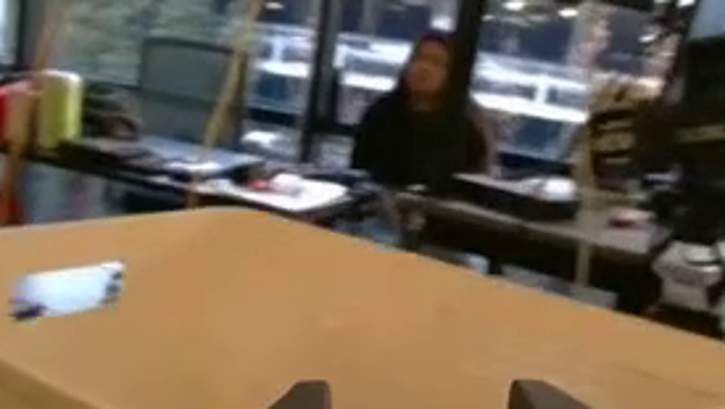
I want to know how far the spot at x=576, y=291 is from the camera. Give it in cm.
112.7 centimeters
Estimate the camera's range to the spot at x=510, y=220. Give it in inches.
45.8 inches
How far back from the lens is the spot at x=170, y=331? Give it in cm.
55.8 centimeters
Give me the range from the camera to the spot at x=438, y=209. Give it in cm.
119.8 centimeters
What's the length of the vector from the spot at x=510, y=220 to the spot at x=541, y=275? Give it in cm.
8.6 centimeters
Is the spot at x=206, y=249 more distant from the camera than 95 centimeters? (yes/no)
no
